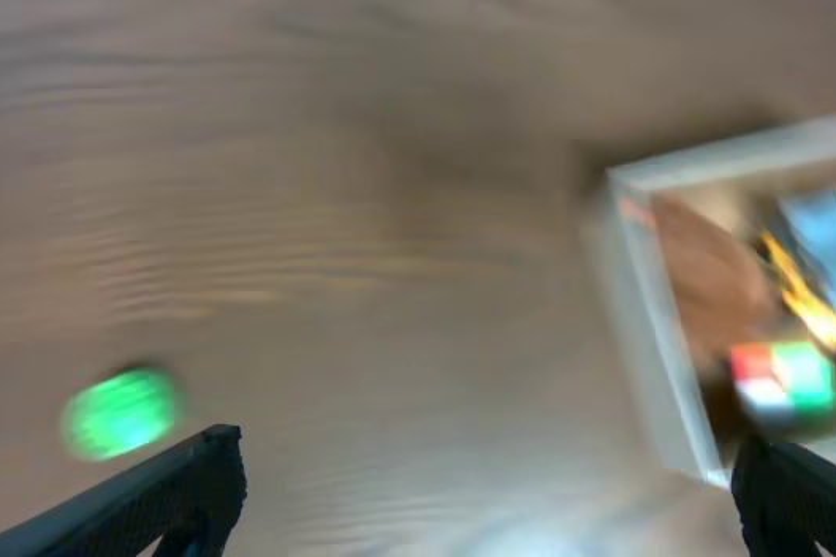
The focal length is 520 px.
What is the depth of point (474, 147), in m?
0.430
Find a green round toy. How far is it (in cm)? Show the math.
Location: (121, 413)
Endpoints: (67, 438), (174, 390)
Span in the image = sqrt((174 - 67)^2 + (438 - 390)^2) = 117 px
Actual span: about 8.1 cm
Depth = focal length * actual span / span in the image = 520 * 8.1 / 117 = 36.0 cm
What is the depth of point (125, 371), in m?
0.381
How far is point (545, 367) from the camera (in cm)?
39.4
